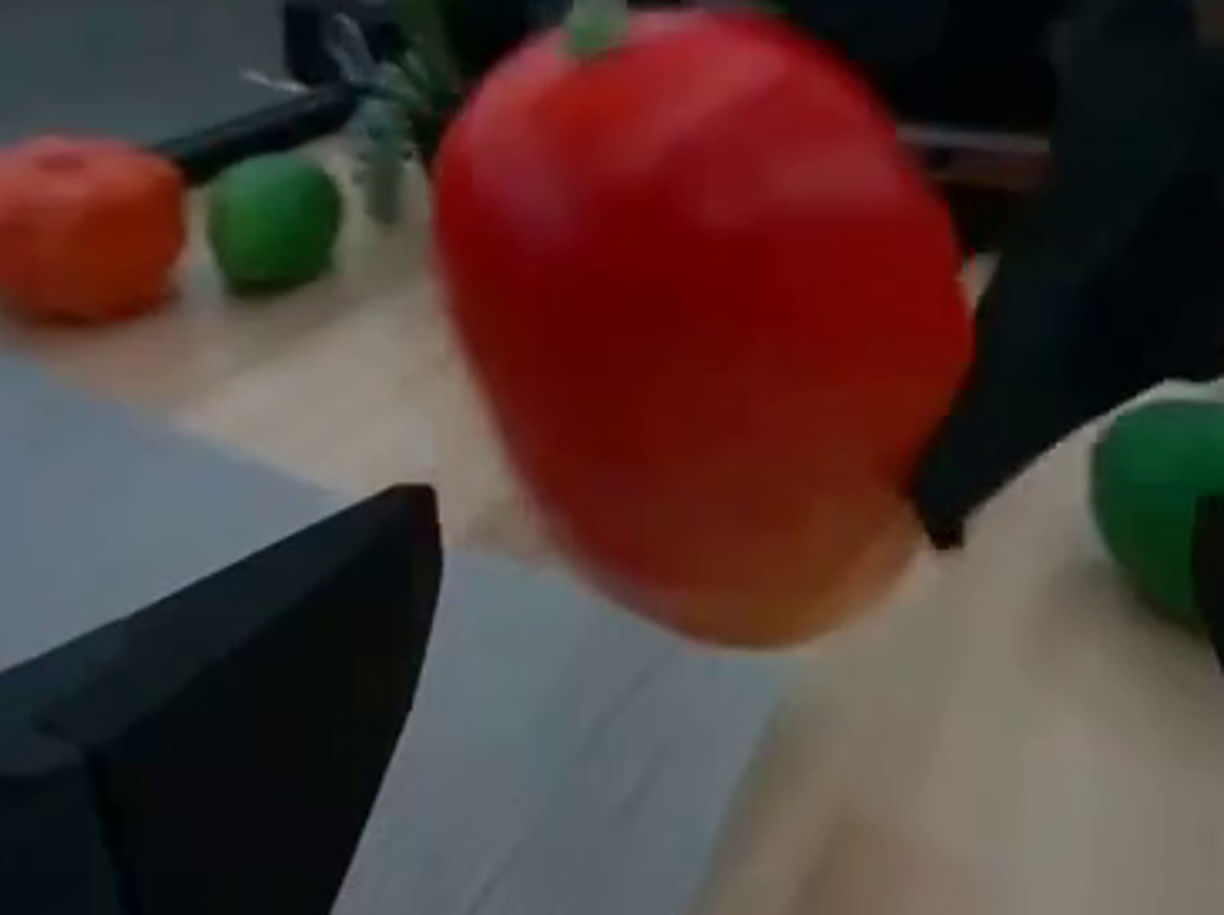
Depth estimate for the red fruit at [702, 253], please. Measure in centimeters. 10.6
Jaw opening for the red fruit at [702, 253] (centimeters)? 5.6
